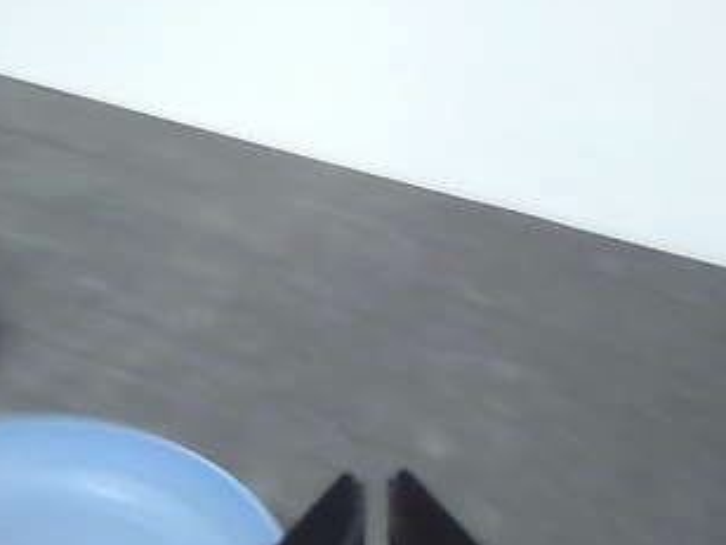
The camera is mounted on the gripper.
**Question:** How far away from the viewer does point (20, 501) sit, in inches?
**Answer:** 17.1 inches

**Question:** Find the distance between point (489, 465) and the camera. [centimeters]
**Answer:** 50.7 centimeters

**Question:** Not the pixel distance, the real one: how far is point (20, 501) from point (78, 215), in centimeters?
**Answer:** 26.5 centimeters

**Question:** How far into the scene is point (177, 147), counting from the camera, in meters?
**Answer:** 0.773 meters

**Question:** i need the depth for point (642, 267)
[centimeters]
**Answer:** 70.5 centimeters

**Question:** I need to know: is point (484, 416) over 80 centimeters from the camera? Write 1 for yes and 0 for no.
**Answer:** 0

